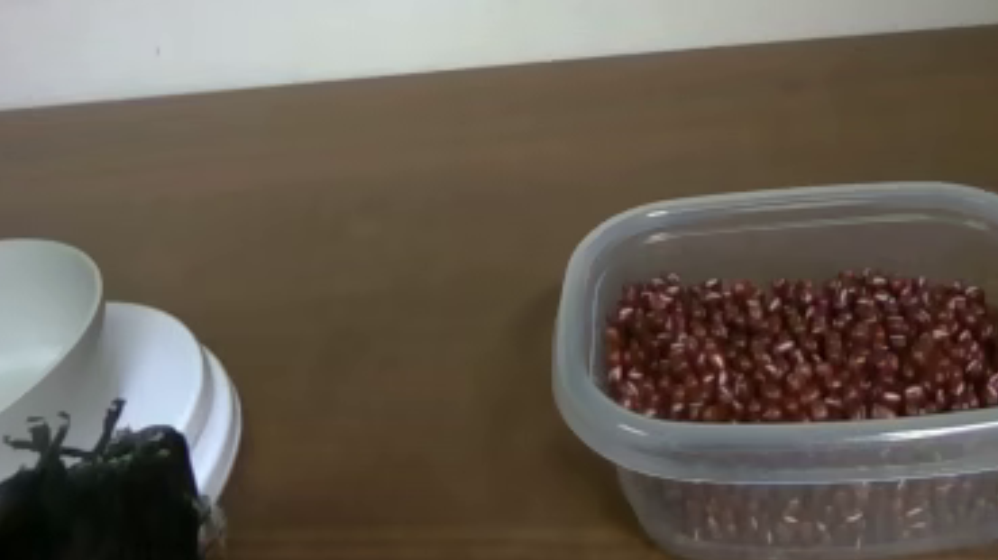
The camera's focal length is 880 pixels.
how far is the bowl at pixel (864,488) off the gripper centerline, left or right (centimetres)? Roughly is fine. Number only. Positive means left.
-6
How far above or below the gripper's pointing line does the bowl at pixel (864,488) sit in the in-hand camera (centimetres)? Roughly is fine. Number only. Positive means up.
-11
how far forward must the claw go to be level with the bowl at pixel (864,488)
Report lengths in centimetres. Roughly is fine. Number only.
11
